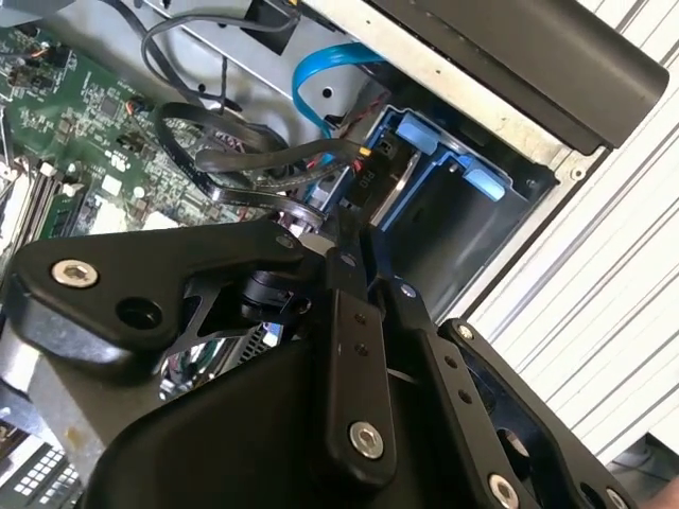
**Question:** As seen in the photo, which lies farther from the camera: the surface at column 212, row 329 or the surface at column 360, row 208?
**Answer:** surface at column 360, row 208

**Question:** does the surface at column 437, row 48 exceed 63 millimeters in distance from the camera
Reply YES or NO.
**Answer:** YES

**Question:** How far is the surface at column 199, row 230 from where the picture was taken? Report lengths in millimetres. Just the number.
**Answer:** 99

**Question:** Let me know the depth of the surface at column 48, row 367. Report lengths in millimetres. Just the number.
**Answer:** 65

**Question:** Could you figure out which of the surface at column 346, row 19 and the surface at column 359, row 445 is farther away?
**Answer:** surface at column 346, row 19

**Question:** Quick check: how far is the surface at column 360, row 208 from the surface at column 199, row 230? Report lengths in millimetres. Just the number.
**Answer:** 90

